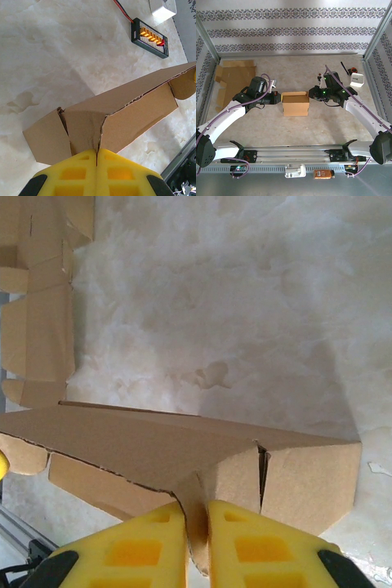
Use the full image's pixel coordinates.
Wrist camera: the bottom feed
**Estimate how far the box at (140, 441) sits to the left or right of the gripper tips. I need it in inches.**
0.9 in left.

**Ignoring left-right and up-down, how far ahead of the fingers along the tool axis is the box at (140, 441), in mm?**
Around 36 mm.

